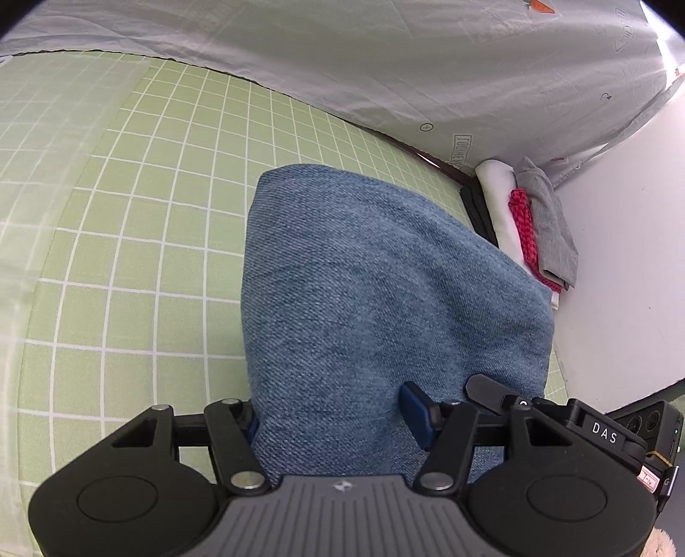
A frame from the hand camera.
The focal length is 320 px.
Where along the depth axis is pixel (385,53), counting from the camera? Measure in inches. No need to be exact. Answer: 16 in.
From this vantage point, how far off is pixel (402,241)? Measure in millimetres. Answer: 140 mm.
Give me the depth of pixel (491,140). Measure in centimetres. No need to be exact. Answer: 57 cm.
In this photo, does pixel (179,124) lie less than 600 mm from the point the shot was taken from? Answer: Yes.
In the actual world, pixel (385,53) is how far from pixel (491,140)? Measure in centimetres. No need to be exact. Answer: 31 cm.
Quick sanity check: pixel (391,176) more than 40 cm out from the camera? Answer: Yes.
